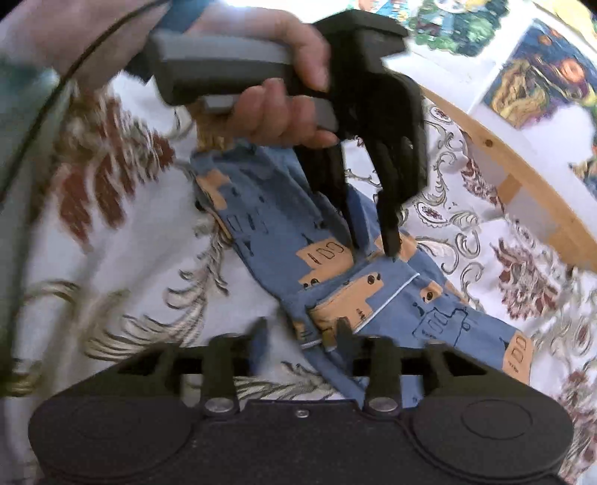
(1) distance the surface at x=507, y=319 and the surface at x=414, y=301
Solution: ~0.212 m
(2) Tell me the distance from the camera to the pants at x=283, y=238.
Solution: ~0.232 m
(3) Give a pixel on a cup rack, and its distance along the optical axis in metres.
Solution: The camera can't see the cup rack from here.
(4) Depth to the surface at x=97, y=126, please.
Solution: ~0.143 m
